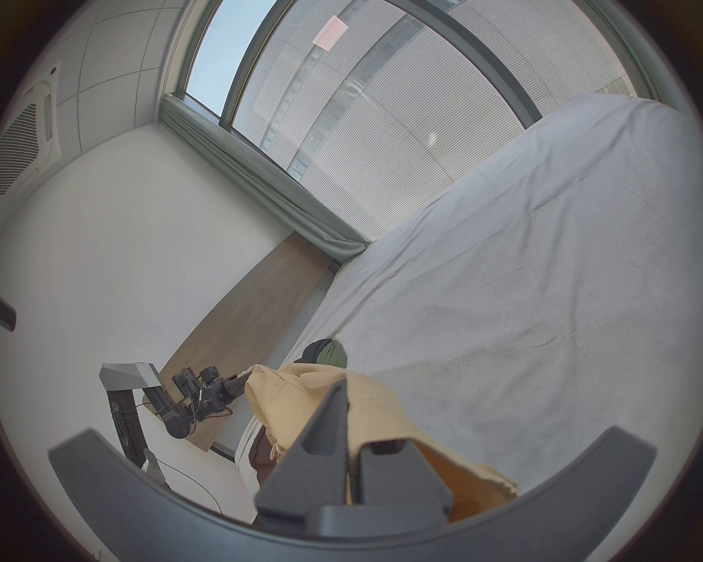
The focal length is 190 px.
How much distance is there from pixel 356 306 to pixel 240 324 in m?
0.674

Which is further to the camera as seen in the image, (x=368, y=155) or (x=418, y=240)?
(x=368, y=155)

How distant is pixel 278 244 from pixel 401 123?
1.126 metres

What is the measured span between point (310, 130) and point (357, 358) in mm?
1406

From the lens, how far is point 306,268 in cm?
136.1

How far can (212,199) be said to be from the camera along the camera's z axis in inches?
45.60

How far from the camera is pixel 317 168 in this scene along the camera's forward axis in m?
1.243

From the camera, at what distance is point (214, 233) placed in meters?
1.088

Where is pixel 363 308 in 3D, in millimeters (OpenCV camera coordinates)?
(47, 98, 679)

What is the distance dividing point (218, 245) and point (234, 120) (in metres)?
1.129

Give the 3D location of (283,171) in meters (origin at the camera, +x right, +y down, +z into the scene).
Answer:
(-0.526, -0.865, 1.320)

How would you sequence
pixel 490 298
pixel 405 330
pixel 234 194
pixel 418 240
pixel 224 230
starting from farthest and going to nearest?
pixel 234 194 → pixel 224 230 → pixel 418 240 → pixel 405 330 → pixel 490 298

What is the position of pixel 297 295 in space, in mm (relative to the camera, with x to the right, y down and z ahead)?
(-349, 95, 1226)

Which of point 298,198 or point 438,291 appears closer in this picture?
point 438,291

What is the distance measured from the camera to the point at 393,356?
0.393 meters

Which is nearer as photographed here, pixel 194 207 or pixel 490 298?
pixel 490 298

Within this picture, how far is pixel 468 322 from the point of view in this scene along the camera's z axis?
11.73 inches

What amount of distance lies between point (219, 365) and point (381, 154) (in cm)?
150.7

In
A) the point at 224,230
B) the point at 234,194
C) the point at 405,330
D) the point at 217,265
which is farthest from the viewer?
the point at 234,194

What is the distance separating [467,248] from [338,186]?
1.113 meters

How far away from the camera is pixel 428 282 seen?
18.81 inches

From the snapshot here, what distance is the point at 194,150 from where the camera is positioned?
1.176 meters

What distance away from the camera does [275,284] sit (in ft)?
3.835
